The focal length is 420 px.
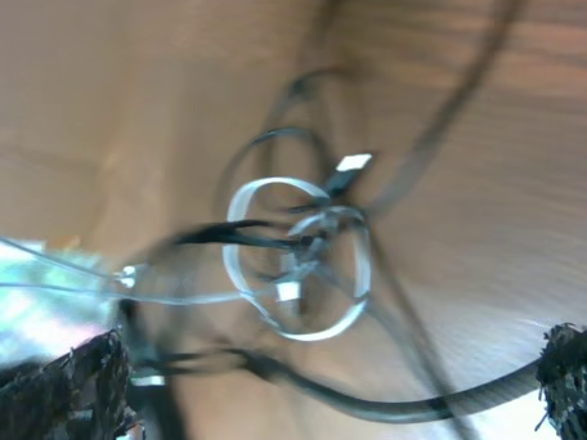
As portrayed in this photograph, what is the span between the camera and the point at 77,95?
88.1 cm

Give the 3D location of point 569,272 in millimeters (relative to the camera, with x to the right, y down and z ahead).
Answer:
(107, 20, 153)

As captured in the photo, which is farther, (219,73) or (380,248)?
(219,73)

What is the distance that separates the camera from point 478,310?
7.20 inches

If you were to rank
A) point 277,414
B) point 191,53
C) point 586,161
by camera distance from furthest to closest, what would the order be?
point 191,53 > point 277,414 > point 586,161

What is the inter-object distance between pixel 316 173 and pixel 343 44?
8.9 cm

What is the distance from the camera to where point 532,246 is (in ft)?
0.54

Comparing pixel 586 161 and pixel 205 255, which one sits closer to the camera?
pixel 586 161

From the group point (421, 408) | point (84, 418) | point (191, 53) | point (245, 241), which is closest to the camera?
point (84, 418)

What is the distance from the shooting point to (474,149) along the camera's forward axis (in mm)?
192

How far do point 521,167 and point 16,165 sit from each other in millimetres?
953

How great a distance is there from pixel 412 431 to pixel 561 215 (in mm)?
128

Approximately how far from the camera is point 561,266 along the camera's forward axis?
0.510 ft

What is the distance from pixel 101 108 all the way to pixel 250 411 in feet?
2.57

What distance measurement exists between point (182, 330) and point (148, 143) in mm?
310

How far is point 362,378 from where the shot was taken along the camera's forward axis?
0.785 ft

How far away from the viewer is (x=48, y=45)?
0.83 m

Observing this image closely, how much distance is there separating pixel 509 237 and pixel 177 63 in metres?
0.52

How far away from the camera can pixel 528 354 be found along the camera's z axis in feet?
0.54

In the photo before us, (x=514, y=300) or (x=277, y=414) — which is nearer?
(x=514, y=300)

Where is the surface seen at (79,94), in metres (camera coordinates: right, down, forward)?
(-0.435, -0.256, 0.881)

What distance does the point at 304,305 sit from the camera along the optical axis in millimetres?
292

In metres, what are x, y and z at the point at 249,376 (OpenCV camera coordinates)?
(-0.036, 0.128, 0.345)
